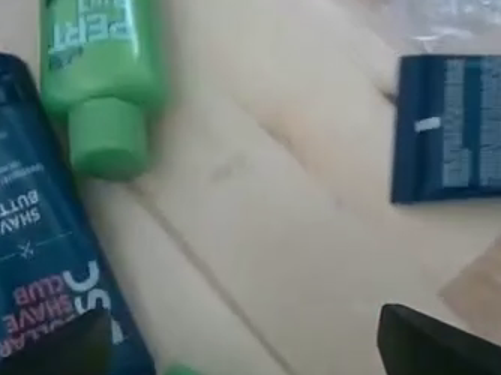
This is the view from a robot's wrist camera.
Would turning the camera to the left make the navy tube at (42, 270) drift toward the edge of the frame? no
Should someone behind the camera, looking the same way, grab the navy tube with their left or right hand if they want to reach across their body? right
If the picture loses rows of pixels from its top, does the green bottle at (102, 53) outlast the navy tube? no
